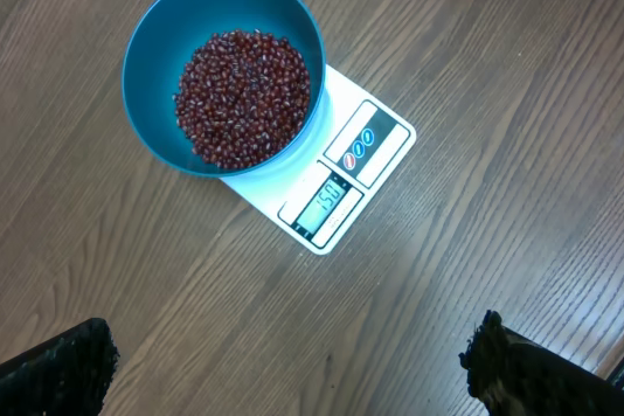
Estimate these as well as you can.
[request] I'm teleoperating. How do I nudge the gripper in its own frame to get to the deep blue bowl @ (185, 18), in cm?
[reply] It's 10.2cm to the left, 7.5cm up and 30.2cm forward.
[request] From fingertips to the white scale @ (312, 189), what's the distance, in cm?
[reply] Looks like 27.4cm.
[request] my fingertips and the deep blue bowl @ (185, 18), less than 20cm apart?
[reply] No.
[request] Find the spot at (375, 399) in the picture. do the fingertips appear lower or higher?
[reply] The fingertips are higher in the picture.
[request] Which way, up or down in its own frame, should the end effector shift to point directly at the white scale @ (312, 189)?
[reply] For pointing at the white scale @ (312, 189), the required vertical shift in gripper coordinates is down.
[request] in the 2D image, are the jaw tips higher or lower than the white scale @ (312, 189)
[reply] The jaw tips are lower in the 2D image.
